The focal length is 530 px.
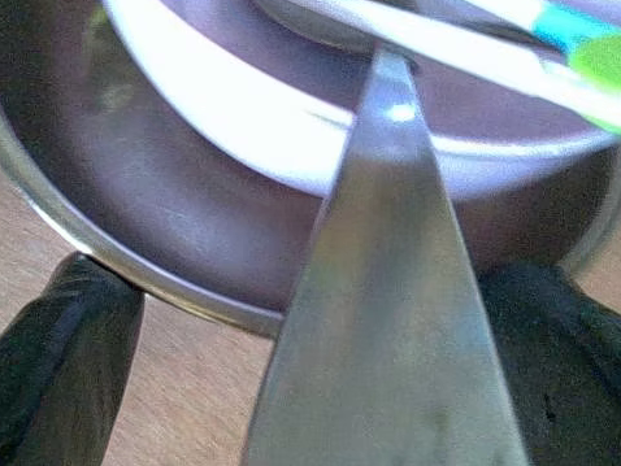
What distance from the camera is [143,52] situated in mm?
110

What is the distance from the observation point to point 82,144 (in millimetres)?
132

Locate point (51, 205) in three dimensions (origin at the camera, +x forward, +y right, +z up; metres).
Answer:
(0.093, -0.048, 0.005)

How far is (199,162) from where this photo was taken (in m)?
0.143

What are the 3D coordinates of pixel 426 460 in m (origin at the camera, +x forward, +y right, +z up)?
(0.063, 0.014, -0.028)

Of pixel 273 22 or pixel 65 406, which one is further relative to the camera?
pixel 273 22

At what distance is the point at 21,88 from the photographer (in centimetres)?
11.9

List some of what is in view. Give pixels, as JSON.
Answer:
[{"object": "metal spoon", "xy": [385, 340]}]

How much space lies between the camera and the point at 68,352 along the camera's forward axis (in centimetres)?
6.4

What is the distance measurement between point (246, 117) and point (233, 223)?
42 millimetres

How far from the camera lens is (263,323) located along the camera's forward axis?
0.088m

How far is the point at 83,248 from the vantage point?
3.48 inches

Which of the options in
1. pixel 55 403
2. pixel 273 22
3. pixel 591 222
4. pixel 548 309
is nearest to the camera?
pixel 55 403

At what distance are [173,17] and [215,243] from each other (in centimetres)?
5.7

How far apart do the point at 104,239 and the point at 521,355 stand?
7.2 centimetres

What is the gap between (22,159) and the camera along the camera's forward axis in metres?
0.096

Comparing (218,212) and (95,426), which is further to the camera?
(218,212)
